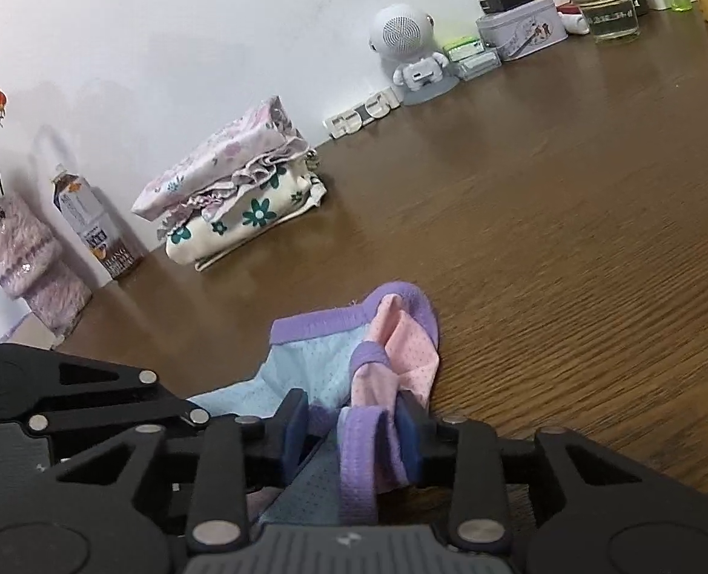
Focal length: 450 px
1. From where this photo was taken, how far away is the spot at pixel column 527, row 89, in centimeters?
40.9 cm.
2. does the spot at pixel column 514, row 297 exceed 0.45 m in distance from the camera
No.
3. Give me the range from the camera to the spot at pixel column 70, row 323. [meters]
0.635 m.
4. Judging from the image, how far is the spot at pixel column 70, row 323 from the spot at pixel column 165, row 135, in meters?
0.340 m.
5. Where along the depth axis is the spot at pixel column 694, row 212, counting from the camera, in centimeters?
17.2 cm.
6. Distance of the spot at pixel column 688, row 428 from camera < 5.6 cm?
No.
